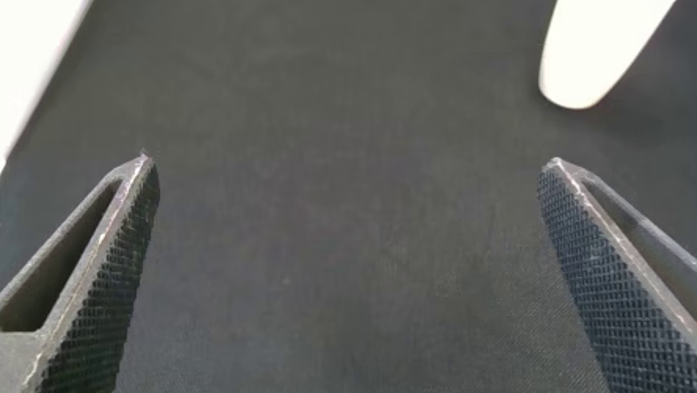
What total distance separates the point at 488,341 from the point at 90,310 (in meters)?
0.278

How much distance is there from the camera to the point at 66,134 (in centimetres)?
40.4

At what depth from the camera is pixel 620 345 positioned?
95 mm

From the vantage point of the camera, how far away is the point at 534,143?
1.420ft

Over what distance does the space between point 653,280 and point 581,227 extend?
21 mm

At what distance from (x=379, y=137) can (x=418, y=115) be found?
4.6 centimetres

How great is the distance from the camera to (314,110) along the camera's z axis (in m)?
0.444

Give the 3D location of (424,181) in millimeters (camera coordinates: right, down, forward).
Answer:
(57, -11, 399)

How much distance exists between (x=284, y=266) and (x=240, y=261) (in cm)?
3.0

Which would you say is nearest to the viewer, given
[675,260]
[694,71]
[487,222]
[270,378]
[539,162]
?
[675,260]

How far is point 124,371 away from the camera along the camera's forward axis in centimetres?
28.6

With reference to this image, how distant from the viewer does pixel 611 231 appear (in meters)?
0.100

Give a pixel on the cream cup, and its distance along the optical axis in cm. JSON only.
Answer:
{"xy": [602, 29], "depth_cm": 39.7}

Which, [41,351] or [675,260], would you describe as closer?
[41,351]

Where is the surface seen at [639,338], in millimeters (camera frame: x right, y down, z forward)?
(49, 24, 90)

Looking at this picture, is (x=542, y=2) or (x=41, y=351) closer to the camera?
(x=41, y=351)

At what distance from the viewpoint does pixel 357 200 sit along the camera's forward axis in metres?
0.382

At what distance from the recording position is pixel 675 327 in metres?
0.082
